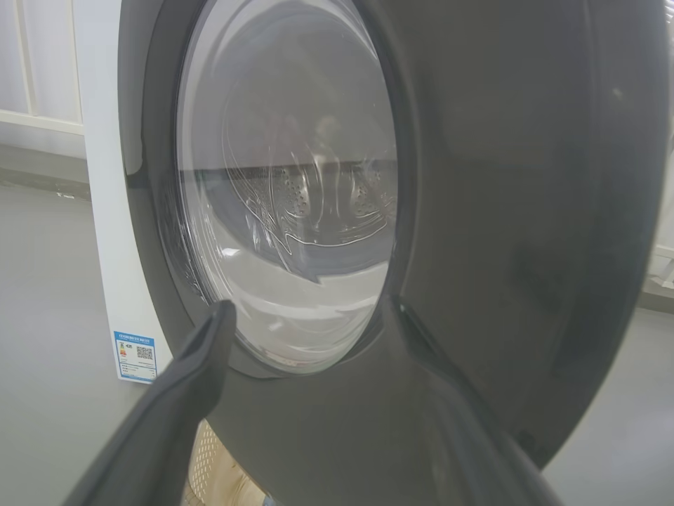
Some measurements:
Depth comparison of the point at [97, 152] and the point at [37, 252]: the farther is the point at [37, 252].
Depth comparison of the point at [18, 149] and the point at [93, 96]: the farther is the point at [18, 149].
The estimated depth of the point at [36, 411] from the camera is 52.1 cm.
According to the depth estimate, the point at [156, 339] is 54.4 cm from the camera.
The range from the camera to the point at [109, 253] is 47.6 cm.
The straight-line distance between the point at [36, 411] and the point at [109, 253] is 31.8 cm.
